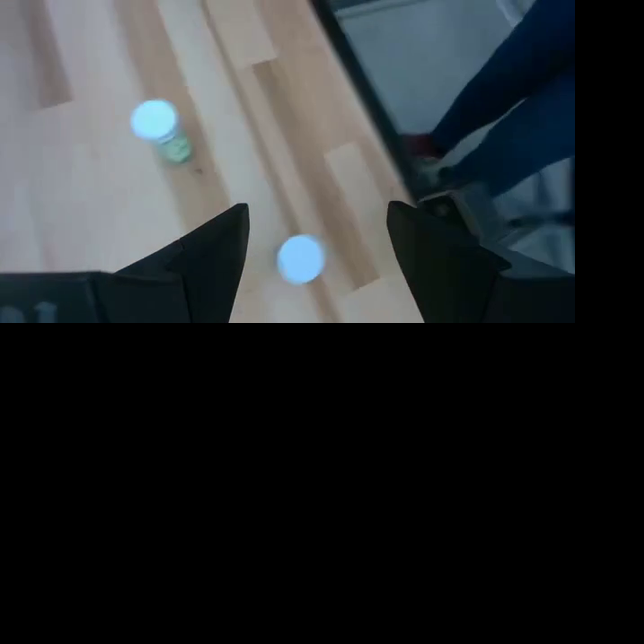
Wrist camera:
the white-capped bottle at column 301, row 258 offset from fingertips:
left 0.2 inches / down 2.0 inches / forward 1.6 inches
